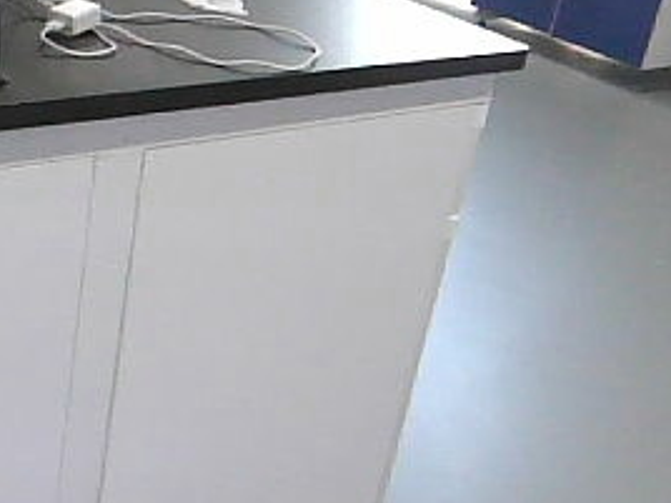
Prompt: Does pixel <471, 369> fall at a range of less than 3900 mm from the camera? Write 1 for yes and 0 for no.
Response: 1

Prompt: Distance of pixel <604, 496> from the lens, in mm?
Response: about 2097 mm

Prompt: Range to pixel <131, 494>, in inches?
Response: about 54.8 in

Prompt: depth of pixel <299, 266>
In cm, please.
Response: about 142.2 cm

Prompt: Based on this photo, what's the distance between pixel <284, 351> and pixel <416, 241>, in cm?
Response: about 22.6 cm

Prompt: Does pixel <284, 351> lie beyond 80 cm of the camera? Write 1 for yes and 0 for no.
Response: 1

